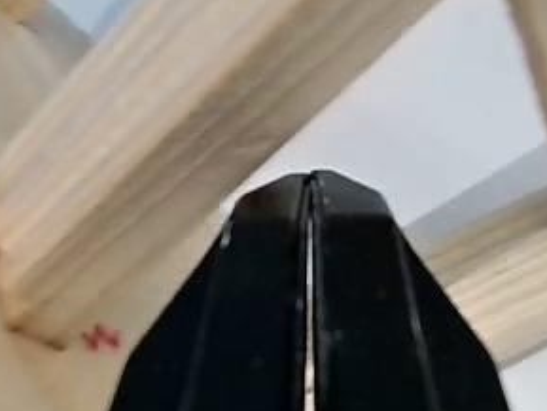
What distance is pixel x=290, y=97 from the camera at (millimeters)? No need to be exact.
90 mm
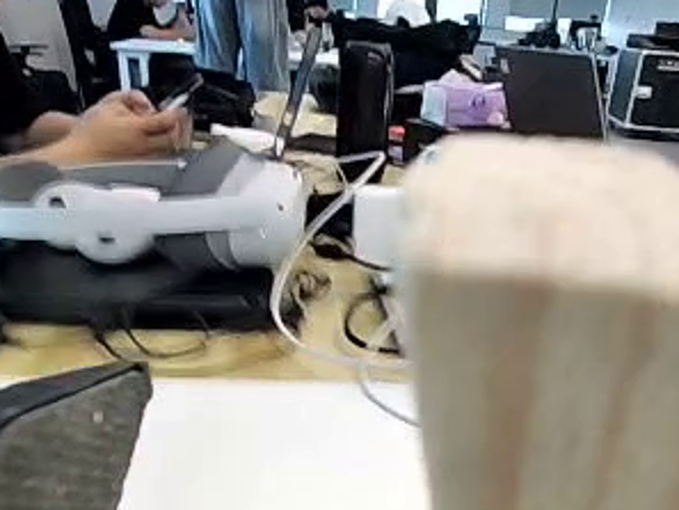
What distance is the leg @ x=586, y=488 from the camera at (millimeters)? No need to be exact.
46 mm
